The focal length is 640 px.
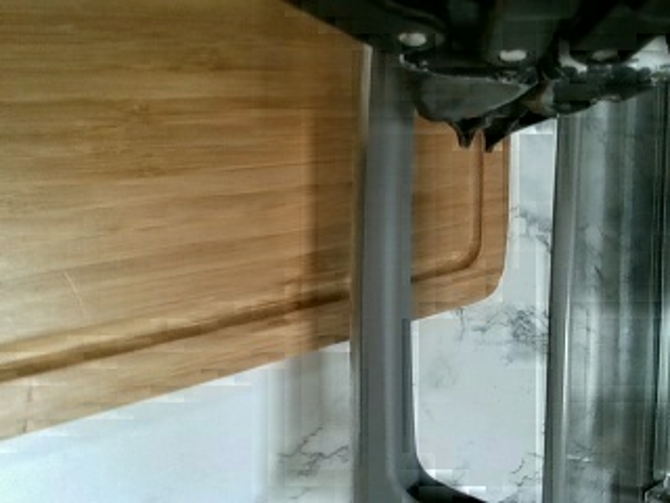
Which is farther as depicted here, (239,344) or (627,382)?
(627,382)

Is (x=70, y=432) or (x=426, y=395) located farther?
(x=426, y=395)

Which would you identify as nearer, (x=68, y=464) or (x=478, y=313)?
(x=68, y=464)

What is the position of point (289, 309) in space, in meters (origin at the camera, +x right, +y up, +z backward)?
(-0.015, -0.019, -0.211)

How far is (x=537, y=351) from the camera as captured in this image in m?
0.30

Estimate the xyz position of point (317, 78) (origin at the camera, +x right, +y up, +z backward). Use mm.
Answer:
(-6, 57, -214)

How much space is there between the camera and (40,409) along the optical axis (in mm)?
174

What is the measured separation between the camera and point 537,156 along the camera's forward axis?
299 millimetres

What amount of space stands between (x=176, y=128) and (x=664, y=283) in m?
0.24

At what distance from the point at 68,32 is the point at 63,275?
0.210 feet

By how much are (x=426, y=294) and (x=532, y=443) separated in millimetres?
112

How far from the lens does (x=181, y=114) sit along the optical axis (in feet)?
0.62

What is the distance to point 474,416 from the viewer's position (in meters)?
0.28

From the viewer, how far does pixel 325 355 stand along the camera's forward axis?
0.24m

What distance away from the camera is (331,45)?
0.22 meters

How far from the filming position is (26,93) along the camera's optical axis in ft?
0.56

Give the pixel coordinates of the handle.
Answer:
(384, 260)

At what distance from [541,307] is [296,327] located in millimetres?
144
